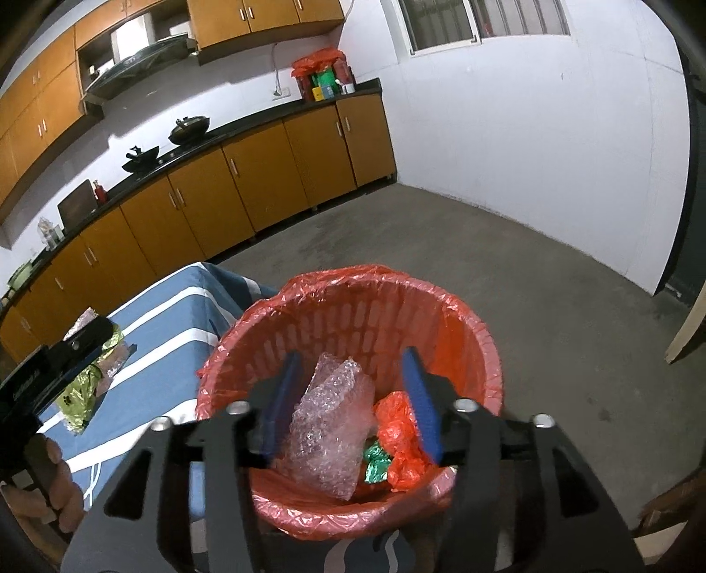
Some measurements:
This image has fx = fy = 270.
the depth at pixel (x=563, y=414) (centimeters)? About 51 centimeters from the camera.
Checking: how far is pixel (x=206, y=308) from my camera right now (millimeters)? It's 388 millimeters away.
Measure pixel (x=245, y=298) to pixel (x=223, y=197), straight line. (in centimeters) roughly 119 centimeters
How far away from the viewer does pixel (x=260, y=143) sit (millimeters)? Depth: 1452 millimeters.
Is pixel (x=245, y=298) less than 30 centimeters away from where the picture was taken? No.
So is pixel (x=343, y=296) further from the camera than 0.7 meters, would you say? No.
